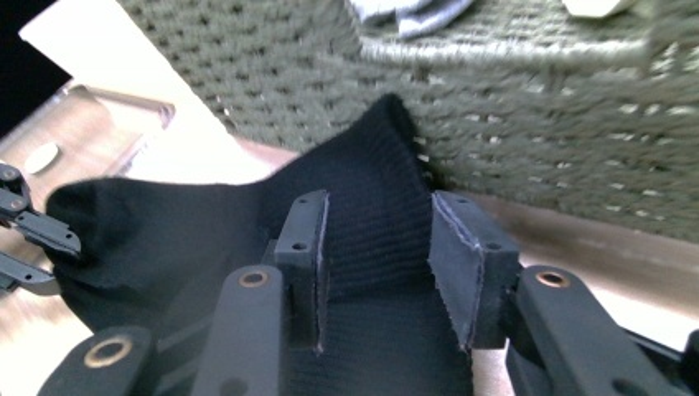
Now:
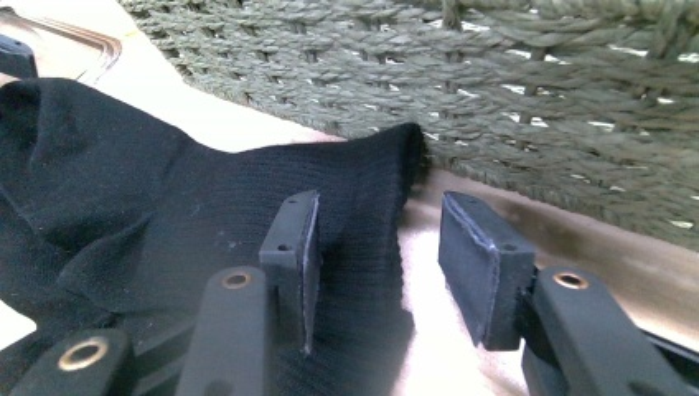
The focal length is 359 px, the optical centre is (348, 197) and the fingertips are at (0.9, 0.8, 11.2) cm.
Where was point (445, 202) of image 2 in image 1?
[435, 201]
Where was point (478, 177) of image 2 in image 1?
[465, 187]
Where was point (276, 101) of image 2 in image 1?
[303, 141]
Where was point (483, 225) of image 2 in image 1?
[470, 224]
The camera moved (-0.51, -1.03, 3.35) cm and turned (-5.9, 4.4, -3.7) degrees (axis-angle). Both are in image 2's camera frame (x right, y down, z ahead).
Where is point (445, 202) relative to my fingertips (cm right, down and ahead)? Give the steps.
In image 1: (435, 201)
Lens distortion: small
Corrected for the turn = (435, 201) rotated by (5.9, -4.4, 3.7) degrees = (407, 169)
Disparity in x = 407 - 445 = -38 px
Pixels from centre = 407 - 348 = 59 px
Depth = (focal length * move right - pixels from centre * move ahead) / disparity = (359 * (-0.51) - 59 * 3.35) / (-38) = (-183.09 - 197.65) / (-38) = -380.74 / (-38) = 10.0 cm
Right of the camera = (x - centre x) * depth / focal length = (445 - 348) * 10.0 / 359 = 2.7 cm
Down from the camera = (y - centre y) * depth / focal length = (202 - 197) * 10.0 / 359 = 0.1 cm
Offset = (right, down, depth) - fingertips = (2.7, 0.1, 10.0) - (0.9, 0.8, 11.2) = (1.8, -0.7, -1.2) cm
Would the fingertips close on that exact spot? maybe
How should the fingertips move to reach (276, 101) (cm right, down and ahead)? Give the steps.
In image 1: (303, 141)
Lens distortion: small
Corrected for the turn = (303, 141) rotated by (5.9, -4.4, 3.7) degrees = (278, 98)
Disparity in y = 98 - 101 = -3 px, too small to triangulate
Estimated depth ≈ 16.6 cm
Right of the camera = (x - centre x) * depth / focal length = (276 - 348) * 16.6 / 359 = -3.3 cm
Down from the camera = (y - centre y) * depth / focal length = (101 - 197) * 16.6 / 359 = -4.4 cm
Offset = (right, down, depth) - fingertips = (-3.3, -4.4, 16.6) - (0.9, 0.8, 11.2) = (-4.2, -5.2, 5.4) cm
Would the fingertips close on that exact spot? no
